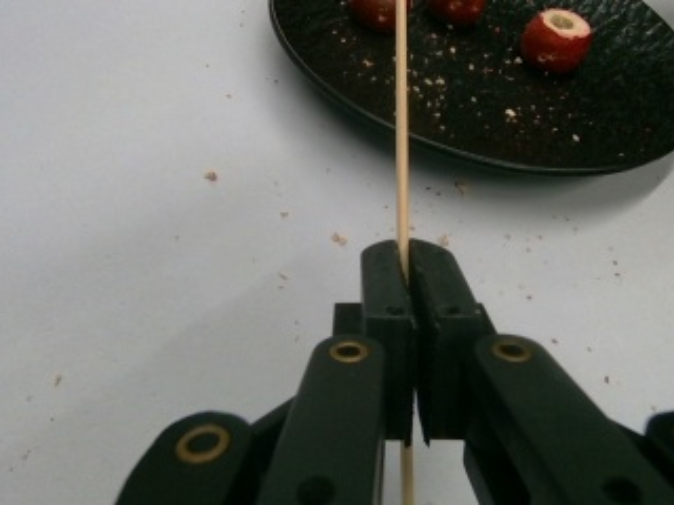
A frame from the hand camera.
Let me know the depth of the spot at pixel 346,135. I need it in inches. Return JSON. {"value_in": 7.6}
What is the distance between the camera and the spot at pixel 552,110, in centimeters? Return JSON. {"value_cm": 20.1}
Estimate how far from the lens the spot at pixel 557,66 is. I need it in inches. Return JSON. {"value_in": 8.4}
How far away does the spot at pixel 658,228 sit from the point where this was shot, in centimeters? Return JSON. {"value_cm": 18.1}
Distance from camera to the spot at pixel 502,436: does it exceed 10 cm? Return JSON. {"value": false}
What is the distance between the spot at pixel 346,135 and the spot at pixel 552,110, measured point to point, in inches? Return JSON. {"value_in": 3.7}
